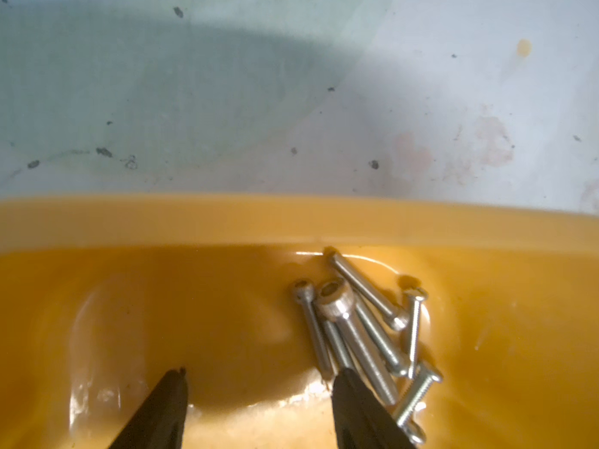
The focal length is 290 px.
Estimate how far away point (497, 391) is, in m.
0.096
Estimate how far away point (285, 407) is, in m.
0.103
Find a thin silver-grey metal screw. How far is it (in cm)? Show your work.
Pixel: (395, 317)
Edge pixels: (326, 248), (405, 327)
Apparent size = √((405 - 326)² + (327 - 248)²) = 112 px
True size ≈ 3.8 cm
Distance from the camera = focal length · true size / apparent size = 290 · 3.8 / 112 = 9.8 cm
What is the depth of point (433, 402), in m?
0.108
